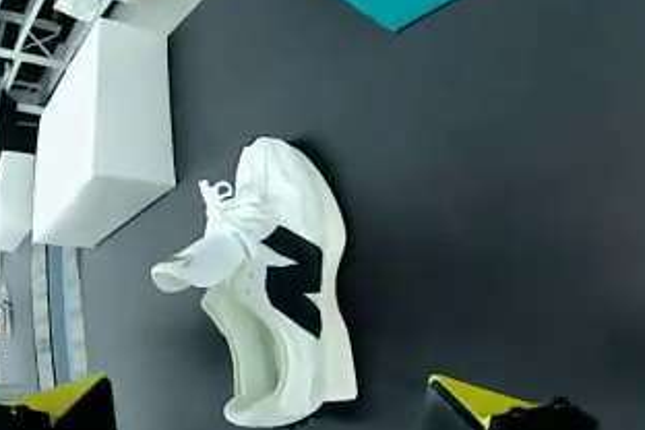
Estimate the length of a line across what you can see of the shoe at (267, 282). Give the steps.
Real size ≈ 23.8 cm
Endpoints: (215, 184), (329, 399)
Size in pixels = √((329 - 215)² + (399 - 184)²) = 243 px
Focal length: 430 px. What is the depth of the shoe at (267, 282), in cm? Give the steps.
Depth = focal length · real size / size in pixels = 430 · 23.8 / 243 = 42.1 cm
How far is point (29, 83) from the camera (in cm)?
426.6
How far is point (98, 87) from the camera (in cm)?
60.4
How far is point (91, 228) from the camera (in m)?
0.783
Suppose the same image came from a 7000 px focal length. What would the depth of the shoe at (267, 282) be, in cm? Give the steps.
Depth = focal length · real size / size in pixels = 7000 · 23.8 / 243 = 685.6 cm
